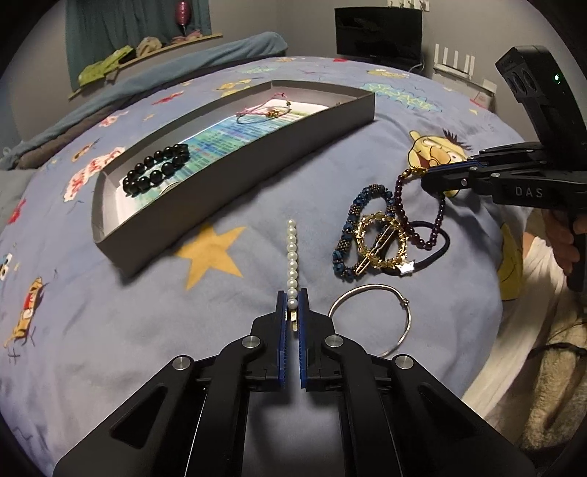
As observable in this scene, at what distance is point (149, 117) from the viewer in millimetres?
436

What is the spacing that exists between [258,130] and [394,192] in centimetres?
17.0

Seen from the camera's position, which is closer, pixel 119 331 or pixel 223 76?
pixel 119 331

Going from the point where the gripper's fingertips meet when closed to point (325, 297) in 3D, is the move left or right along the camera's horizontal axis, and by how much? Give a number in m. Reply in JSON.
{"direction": "right", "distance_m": 0.019}

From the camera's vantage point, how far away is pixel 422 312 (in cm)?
11.4

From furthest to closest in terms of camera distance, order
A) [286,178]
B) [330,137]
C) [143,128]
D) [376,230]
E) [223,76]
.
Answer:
[223,76]
[143,128]
[330,137]
[286,178]
[376,230]

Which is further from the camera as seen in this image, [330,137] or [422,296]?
[330,137]

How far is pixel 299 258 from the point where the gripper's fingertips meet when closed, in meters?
0.03

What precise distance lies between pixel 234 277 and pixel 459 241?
162 millimetres

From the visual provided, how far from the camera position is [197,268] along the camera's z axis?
131 mm

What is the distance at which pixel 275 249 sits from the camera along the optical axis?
14.0 centimetres

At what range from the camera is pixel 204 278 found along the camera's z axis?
12.8cm

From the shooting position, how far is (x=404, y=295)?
0.404 feet

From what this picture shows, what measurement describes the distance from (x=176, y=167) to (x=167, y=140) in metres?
0.08

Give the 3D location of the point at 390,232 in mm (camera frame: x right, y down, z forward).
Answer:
(66, -7, 145)

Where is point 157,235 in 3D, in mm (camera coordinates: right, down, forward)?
(-88, -5, 127)

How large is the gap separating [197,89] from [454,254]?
0.80 metres

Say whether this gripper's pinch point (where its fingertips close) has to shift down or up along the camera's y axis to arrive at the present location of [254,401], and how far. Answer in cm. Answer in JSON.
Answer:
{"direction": "down", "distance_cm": 4.5}

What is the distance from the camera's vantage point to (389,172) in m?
0.17

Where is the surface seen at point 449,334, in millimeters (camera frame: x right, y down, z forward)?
(93, 54, 103)

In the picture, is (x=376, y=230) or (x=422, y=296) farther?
(x=376, y=230)

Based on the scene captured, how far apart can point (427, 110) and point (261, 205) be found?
351 mm

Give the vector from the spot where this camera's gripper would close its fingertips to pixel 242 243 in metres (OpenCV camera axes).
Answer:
(-0.032, -0.034, 0.011)

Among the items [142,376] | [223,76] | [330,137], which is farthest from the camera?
[223,76]

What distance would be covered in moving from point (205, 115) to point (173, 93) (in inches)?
24.59

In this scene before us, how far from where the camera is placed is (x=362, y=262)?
13.4cm

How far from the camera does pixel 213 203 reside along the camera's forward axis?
5.79 inches
